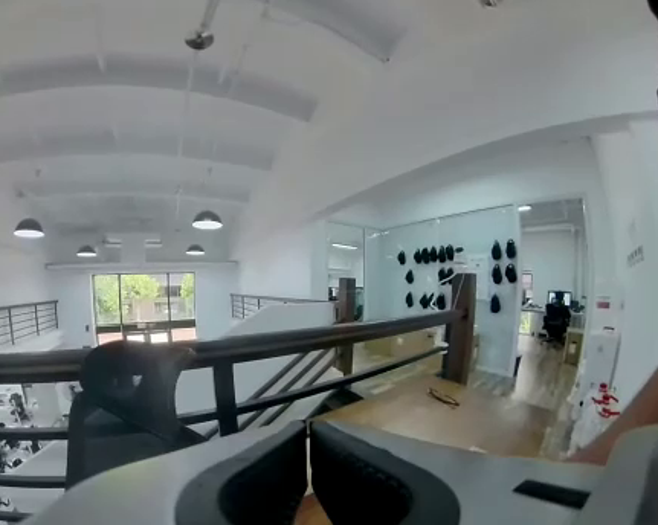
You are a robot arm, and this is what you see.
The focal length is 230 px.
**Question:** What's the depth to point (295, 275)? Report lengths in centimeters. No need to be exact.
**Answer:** Roughly 391 centimeters.

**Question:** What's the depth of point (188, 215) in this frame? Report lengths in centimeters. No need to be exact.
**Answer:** Point (188, 215) sits about 522 centimeters away.

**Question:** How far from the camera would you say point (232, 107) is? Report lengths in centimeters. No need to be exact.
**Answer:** 290 centimeters, roughly.

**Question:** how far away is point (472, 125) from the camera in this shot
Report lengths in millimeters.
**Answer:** Looks like 1512 millimeters.

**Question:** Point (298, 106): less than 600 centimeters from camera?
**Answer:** yes

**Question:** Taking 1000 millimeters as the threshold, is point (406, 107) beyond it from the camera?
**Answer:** yes

